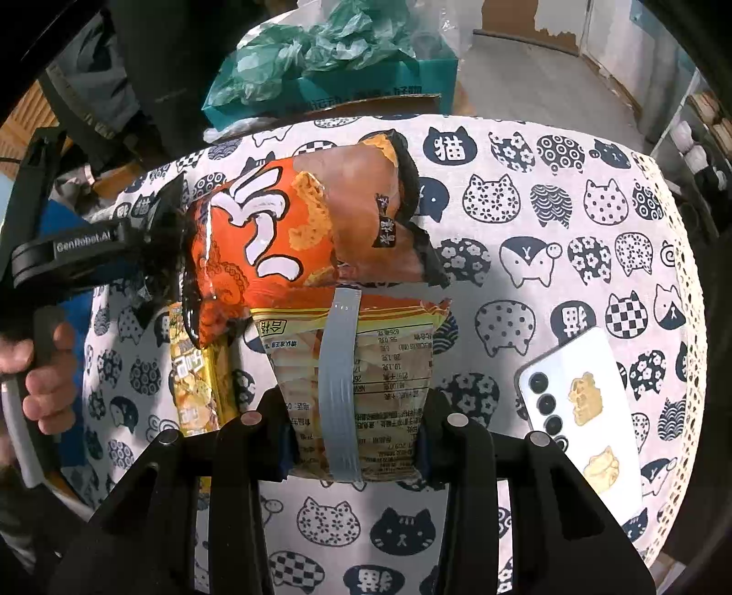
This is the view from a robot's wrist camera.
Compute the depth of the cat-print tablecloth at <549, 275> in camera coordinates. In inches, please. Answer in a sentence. Relative to the camera, the cat-print tablecloth at <549, 275> sits at a depth of 6.2 in.
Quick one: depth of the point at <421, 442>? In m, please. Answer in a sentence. The point at <421, 442> sits 0.074 m from the camera.
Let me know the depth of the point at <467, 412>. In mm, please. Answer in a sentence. In this image, the depth of the point at <467, 412> is roughly 149 mm.
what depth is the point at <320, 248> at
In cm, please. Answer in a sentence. The range from the camera to the point at <320, 248> is 13.2 cm.
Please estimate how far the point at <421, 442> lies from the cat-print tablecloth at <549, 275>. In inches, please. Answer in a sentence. Measured in 3D, the distance from the point at <421, 442> to the cat-print tablecloth at <549, 275> is 5.9 in.
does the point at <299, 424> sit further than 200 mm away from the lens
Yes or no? No
